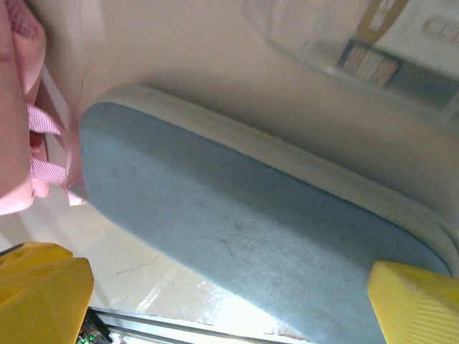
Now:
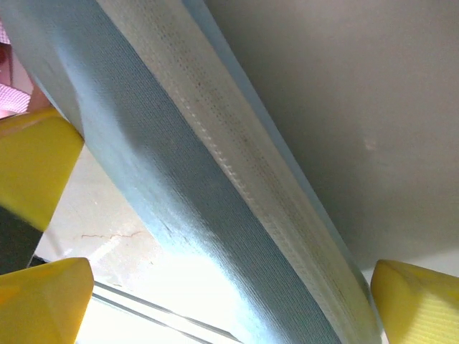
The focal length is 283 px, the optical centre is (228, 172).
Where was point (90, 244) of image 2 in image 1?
[124, 280]
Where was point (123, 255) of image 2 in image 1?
[151, 282]
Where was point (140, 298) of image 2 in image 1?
[174, 323]
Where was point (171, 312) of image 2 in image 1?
[200, 329]
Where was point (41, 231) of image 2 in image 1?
moved
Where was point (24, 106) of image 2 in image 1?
[57, 171]
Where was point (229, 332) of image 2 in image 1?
[250, 337]
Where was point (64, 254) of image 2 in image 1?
[107, 296]
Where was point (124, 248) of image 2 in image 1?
[150, 275]
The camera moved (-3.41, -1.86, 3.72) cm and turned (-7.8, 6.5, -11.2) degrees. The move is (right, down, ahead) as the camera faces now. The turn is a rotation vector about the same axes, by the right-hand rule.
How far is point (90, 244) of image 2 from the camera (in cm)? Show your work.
Same point in image 1: (124, 280)
Lens distortion: small
With the camera's turn undone = (124, 280) rotated by (7.8, -6.5, 11.2) degrees = (75, 217)
Shift in y = 217 - 244 = -27 px
Pixels from centre = 217 - 172 = 45 px
Depth = (focal length * move down - pixels from centre * move ahead) / shift = (283 * (-1.86) - 45 * 3.72) / (-27) = (-526.38 - 167.4) / (-27) = -693.78 / (-27) = 25.7 cm
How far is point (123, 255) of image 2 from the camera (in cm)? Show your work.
Same point in image 1: (151, 282)
Lens distortion: small
With the camera's turn undone = (151, 282) rotated by (7.8, -6.5, 11.2) degrees = (103, 223)
Shift in y = 223 - 255 = -32 px
Pixels from centre = 223 - 172 = 51 px
Depth = (focal length * move down - pixels from centre * move ahead) / shift = (283 * (-1.86) - 51 * 3.72) / (-32) = (-526.38 - 189.72) / (-32) = -716.1 / (-32) = 22.4 cm
